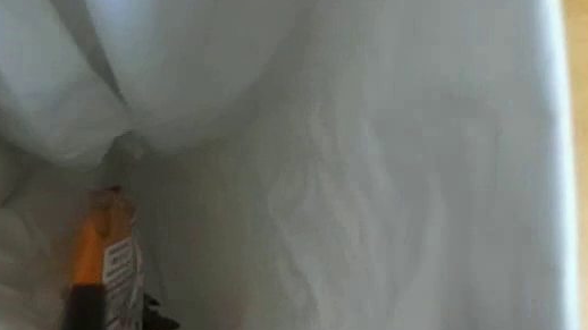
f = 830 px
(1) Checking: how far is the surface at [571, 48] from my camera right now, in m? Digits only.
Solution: 0.449
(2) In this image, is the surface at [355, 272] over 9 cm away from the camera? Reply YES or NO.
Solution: YES.
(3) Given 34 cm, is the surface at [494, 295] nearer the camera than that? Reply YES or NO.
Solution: YES.
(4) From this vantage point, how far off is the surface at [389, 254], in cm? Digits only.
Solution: 18.5
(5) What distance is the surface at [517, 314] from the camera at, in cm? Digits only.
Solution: 15.4
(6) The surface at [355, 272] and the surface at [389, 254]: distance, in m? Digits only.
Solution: 0.013
